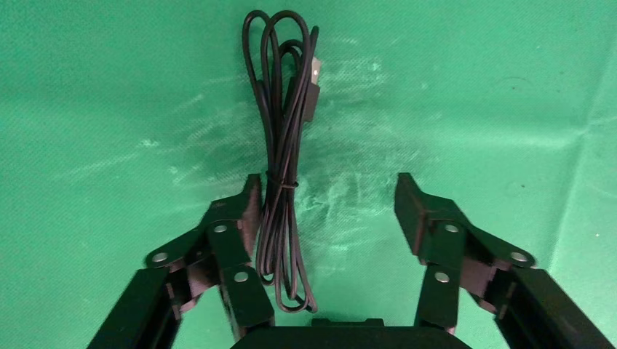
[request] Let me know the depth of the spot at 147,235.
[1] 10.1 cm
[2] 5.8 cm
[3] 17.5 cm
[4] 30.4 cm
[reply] 3
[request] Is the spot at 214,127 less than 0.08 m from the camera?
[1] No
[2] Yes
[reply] 1
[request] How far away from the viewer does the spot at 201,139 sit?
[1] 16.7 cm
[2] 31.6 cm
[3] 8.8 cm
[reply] 1
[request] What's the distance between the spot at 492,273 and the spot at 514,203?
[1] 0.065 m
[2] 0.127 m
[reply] 2
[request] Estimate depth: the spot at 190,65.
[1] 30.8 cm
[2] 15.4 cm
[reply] 2
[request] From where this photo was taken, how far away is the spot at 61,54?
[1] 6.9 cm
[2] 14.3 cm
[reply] 2
